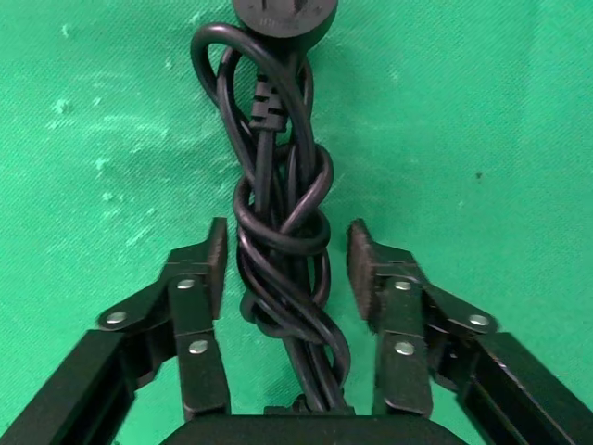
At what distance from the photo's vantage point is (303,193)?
0.511ft

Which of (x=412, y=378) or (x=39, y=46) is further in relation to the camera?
(x=39, y=46)

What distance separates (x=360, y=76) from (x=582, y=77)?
89 millimetres

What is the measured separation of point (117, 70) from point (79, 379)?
12.7 cm

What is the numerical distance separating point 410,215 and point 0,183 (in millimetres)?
181

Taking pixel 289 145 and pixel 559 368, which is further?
pixel 559 368

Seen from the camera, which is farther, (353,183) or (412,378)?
(353,183)

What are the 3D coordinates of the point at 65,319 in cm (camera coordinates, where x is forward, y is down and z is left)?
(18.4, 4.6, 11.1)

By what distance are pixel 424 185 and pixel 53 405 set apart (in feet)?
0.506

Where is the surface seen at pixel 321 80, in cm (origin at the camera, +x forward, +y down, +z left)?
(16.6, -5.8, -1.0)

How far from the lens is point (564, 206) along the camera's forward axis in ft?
0.601

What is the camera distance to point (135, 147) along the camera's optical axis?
167 millimetres

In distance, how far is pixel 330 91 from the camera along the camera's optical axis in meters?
0.167

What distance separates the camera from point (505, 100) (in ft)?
0.563

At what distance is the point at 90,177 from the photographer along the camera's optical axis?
16.9 centimetres

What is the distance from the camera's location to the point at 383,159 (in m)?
0.174

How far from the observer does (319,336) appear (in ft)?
0.522
